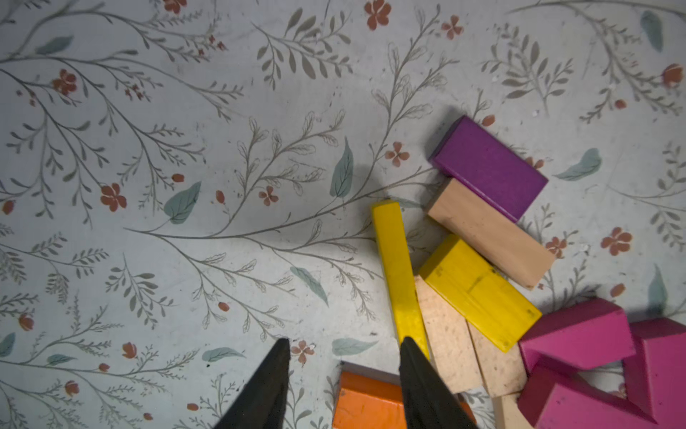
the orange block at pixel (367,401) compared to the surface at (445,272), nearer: surface at (445,272)
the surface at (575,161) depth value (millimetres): 145
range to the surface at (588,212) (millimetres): 147
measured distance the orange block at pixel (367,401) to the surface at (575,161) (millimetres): 186
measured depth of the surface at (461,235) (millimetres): 140
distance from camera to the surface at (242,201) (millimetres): 160
